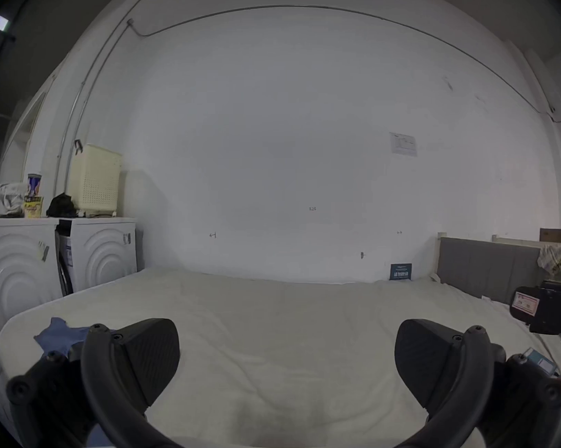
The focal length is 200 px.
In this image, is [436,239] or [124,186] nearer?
[436,239]

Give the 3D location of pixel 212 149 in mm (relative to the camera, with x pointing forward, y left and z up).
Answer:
(1245, 470, 512)

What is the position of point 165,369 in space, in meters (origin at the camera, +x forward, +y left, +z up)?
(0.062, 0.052, -0.065)

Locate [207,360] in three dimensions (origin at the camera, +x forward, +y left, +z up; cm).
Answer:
(39.7, 18.7, -34.5)

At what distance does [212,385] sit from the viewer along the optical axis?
0.314m

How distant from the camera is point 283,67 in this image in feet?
3.959

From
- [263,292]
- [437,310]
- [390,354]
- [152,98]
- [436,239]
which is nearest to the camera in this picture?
[390,354]

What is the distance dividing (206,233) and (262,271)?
44.9 cm

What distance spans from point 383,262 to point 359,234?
25.9 centimetres

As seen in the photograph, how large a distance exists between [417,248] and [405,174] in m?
0.524

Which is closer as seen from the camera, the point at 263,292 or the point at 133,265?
the point at 263,292

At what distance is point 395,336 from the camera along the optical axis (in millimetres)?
505

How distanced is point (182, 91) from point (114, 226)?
1189 millimetres

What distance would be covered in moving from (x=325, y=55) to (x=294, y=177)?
110.8 centimetres

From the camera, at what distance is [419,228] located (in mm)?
1148

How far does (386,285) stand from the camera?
3.407ft

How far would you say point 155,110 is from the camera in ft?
4.214

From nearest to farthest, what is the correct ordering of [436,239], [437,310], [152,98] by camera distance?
[437,310] < [436,239] < [152,98]

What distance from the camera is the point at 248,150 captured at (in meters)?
1.227

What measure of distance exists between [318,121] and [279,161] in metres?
0.394

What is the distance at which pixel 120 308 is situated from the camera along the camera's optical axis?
0.532 metres

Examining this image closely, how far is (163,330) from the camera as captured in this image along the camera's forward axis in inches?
2.83

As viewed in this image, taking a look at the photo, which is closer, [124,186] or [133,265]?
[133,265]
